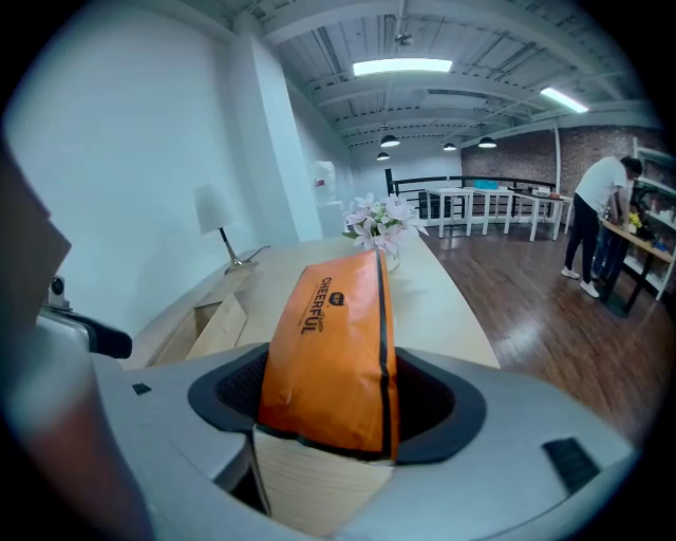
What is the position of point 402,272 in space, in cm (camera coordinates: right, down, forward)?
(17.5, 0.9, 40.0)

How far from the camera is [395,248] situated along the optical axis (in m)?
0.336

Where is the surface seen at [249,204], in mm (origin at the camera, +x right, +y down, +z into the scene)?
(-626, -465, 1033)

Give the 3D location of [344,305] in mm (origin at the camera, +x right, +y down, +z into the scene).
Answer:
(6, 27, 112)

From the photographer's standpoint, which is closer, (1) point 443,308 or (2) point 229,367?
(2) point 229,367

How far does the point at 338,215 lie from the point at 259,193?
87.7cm

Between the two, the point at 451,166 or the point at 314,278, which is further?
the point at 451,166

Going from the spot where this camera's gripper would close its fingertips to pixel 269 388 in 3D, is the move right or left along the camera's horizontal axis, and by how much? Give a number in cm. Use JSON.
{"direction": "left", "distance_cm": 3.4}

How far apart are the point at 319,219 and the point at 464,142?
5.647m

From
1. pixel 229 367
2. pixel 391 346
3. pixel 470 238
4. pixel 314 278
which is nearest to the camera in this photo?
pixel 229 367

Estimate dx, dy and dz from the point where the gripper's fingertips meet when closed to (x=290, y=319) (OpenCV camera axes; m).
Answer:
(-0.027, -0.014, 0.009)

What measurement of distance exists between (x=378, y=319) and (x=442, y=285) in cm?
30.2

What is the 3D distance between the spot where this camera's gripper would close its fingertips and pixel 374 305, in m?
0.043

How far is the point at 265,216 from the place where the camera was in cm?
114.1

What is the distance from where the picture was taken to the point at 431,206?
281.1 cm

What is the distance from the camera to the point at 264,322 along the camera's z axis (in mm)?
333

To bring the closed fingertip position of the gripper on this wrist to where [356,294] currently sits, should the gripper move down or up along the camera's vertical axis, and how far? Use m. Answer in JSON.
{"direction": "up", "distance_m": 0.034}

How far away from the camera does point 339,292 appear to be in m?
0.122

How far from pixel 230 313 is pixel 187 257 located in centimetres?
60.1

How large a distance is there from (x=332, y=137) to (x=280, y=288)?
4.739 meters

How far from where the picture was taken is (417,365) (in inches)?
2.79

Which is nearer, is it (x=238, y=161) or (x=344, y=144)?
(x=238, y=161)

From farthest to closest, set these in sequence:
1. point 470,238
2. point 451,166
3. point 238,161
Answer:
point 451,166 > point 470,238 > point 238,161

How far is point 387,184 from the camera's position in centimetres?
359.3

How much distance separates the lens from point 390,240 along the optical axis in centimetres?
33.6

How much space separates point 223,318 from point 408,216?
0.437m

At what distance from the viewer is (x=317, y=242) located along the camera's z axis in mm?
765
